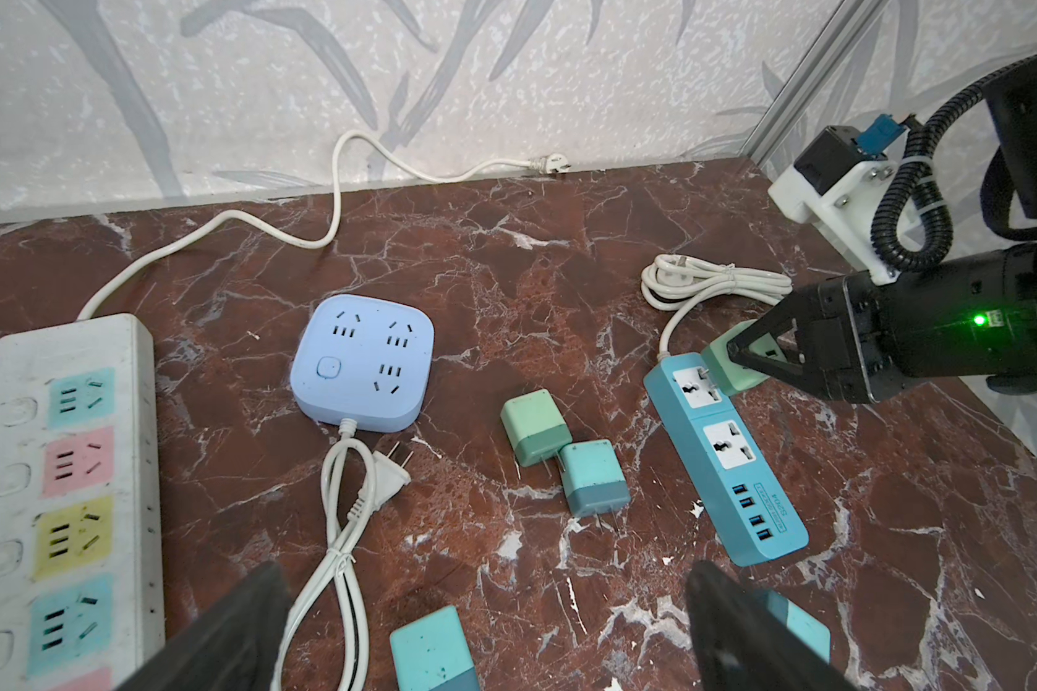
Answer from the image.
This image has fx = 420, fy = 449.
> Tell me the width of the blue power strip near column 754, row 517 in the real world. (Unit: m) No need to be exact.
Somewhere near 0.06 meters.
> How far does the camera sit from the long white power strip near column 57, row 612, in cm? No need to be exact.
I'd estimate 21 centimeters.
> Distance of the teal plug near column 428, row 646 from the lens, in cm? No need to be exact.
Its depth is about 24 centimeters.
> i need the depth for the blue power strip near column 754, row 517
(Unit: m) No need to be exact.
0.31 meters or so.
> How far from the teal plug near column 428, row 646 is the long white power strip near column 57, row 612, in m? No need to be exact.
That's roughly 0.19 meters.
